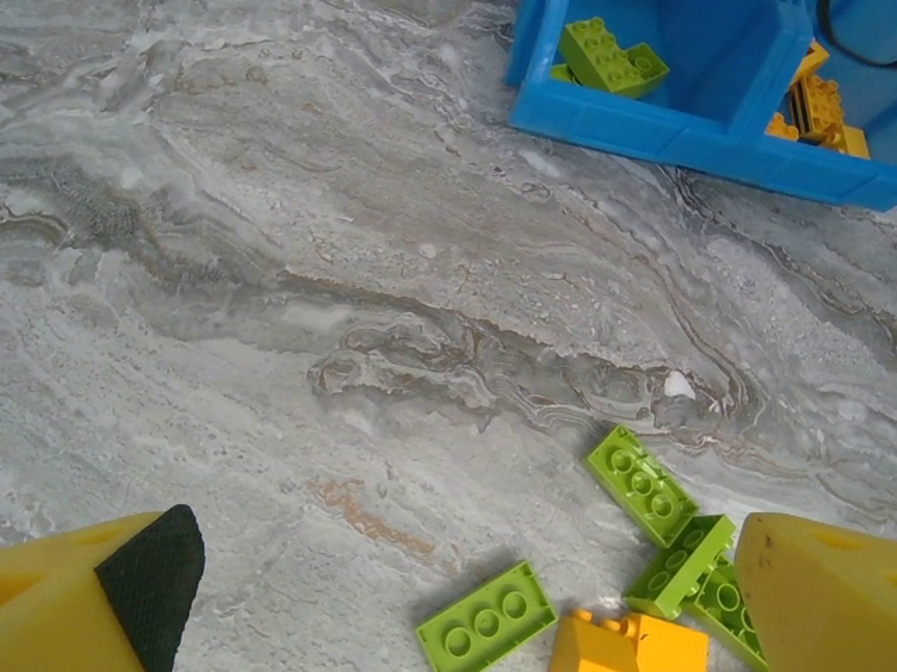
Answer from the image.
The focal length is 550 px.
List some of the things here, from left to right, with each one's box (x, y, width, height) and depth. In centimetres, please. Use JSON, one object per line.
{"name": "green toy brick", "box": [416, 563, 142, 109], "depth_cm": 25.6}
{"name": "blue plastic bin", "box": [506, 0, 391, 210], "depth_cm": 36.5}
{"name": "green toy brick", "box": [549, 63, 30, 21], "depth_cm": 40.6}
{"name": "green toy brick", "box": [559, 18, 84, 74], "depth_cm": 39.1}
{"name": "green toy brick", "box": [586, 426, 112, 123], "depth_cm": 31.1}
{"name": "orange toy brick", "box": [601, 613, 108, 59], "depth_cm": 27.1}
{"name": "green toy brick", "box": [622, 43, 48, 55], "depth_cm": 41.9}
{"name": "green toy brick", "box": [624, 515, 112, 105], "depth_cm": 27.0}
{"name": "green toy brick", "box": [683, 557, 85, 115], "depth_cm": 27.9}
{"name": "orange toy brick", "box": [765, 112, 34, 29], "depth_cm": 44.5}
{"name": "orange toy brick", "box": [789, 76, 55, 67], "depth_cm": 44.9}
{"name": "orange toy brick", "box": [790, 41, 40, 44], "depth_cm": 45.7}
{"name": "orange toy brick", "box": [823, 126, 47, 34], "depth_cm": 42.5}

